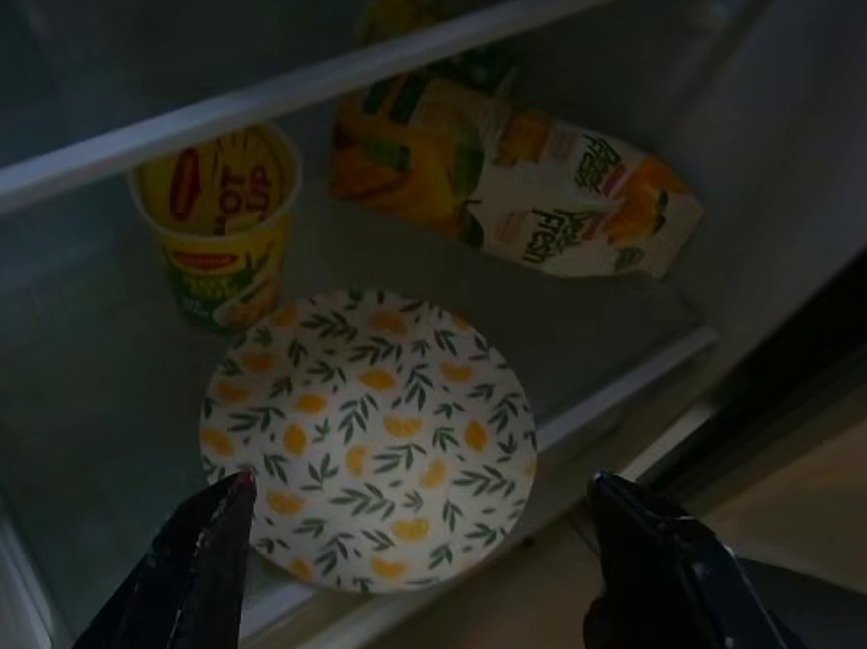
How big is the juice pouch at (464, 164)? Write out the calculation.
Physical size ≈ 16.8 cm
Edges: (338, 119), (682, 242)
Apparent size = √((682 - 338)² + (242 - 119)²) = 365 px
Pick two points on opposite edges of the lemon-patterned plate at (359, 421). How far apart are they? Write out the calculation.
Physical size ≈ 13.4 cm
Edges: (284, 309), (459, 572)
Apparent size = √((459 - 284)² + (572 - 309)²) = 316 px
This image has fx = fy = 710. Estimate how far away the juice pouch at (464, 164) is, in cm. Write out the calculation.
Distance from the camera = focal length × physical size / apparent size = 710 × 16.8 / 365 = 32.7 cm
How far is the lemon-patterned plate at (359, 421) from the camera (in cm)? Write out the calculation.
Distance from the camera = focal length × physical size / apparent size = 710 × 13.4 / 316 = 30.1 cm
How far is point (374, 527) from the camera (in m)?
0.284
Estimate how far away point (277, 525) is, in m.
0.279
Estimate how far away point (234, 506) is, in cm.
9.4
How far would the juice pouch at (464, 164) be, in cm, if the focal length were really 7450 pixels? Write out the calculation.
Distance from the camera = focal length × physical size / apparent size = 7450 × 16.8 / 365 = 342.9 cm
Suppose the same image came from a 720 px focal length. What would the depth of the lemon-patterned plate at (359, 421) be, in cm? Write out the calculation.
Distance from the camera = focal length × physical size / apparent size = 720 × 13.4 / 316 = 30.5 cm
